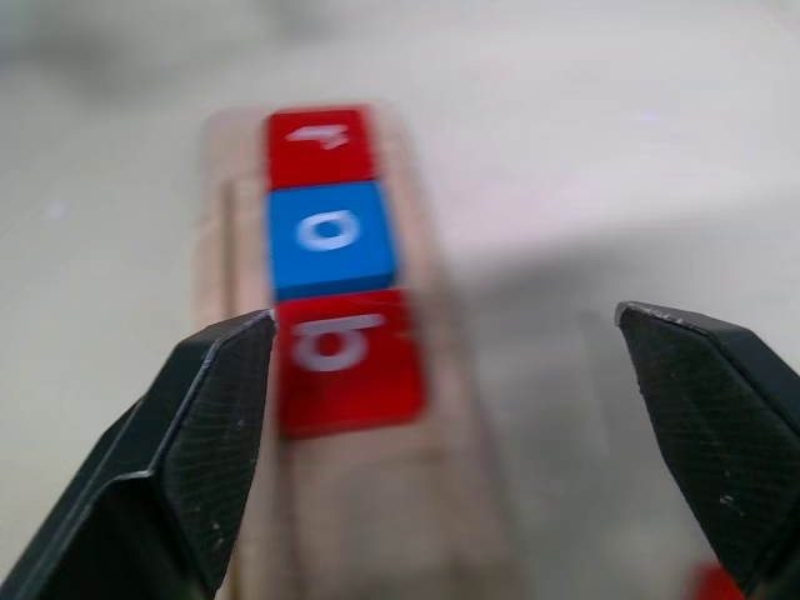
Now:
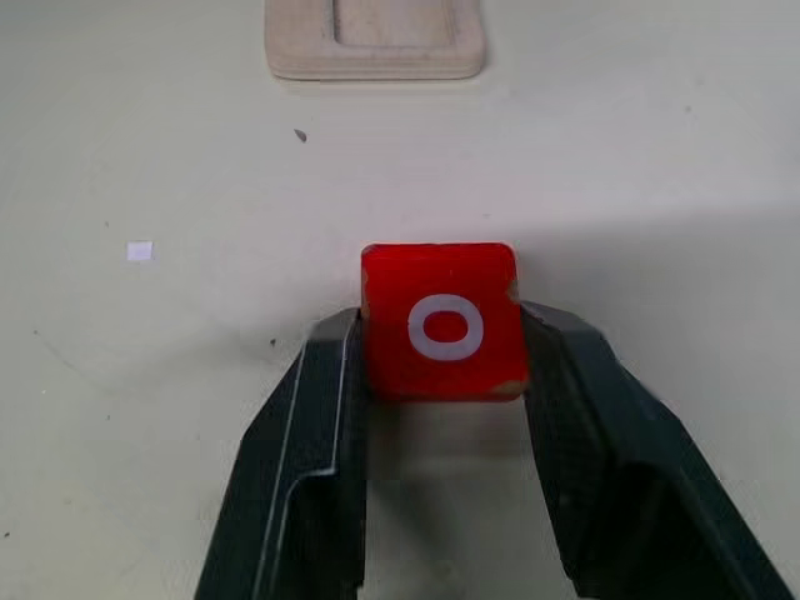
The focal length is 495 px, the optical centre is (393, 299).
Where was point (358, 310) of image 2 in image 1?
on the gripper
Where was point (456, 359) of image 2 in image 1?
moved
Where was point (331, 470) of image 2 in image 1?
on the gripper
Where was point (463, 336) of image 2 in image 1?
moved
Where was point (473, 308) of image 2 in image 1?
moved
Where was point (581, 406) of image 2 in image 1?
on the gripper
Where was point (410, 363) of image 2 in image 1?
moved
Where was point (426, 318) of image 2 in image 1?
moved
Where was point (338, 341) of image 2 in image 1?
on the gripper
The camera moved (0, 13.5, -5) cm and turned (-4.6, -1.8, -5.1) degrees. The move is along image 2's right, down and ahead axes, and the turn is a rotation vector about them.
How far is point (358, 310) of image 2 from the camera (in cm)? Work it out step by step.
Match in image 1: it moves with the camera, so can't triangulate
Estimated depth ≈ 9.6 cm
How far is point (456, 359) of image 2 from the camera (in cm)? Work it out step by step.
Match in image 1: it moved, so can't triangulate
Estimated depth ≈ 9.2 cm
